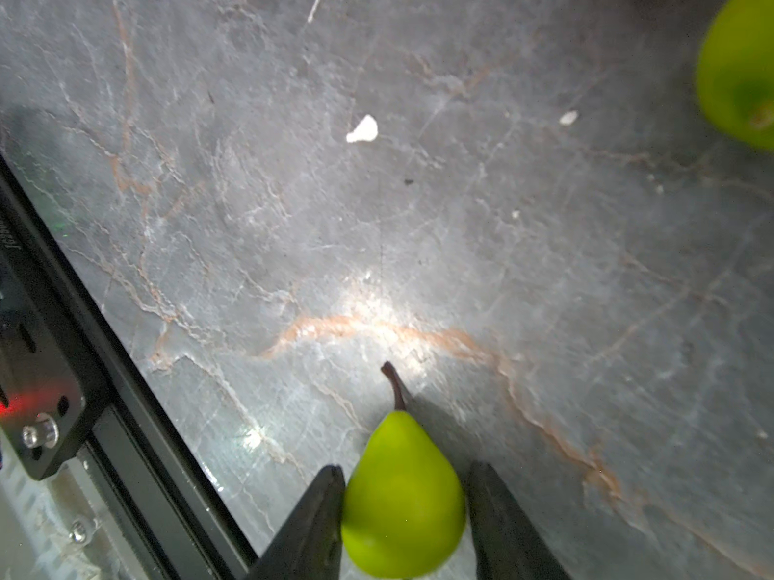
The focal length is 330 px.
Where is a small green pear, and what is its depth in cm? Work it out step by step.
Pixel: (403, 501)
Opposite edges: (359, 462), (463, 493)
Size in the image = √((463 - 359)² + (493 - 462)²) = 109 px
True size ≈ 2.8 cm
Depth = focal length × true size / size in the image = 330 × 2.8 / 109 = 8.5 cm
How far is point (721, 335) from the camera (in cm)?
7.5
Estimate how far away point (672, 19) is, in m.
0.074
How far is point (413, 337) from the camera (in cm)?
10.0
